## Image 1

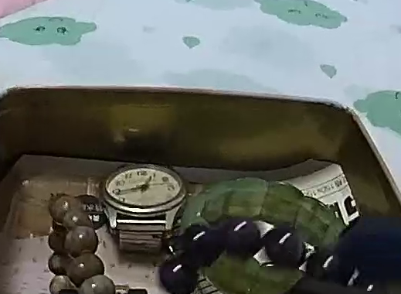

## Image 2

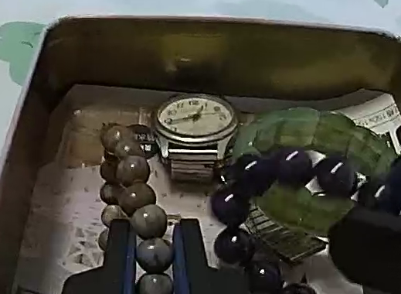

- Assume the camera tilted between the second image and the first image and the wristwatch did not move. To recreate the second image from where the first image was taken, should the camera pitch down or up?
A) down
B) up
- A) down
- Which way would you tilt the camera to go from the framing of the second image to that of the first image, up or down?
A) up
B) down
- A) up
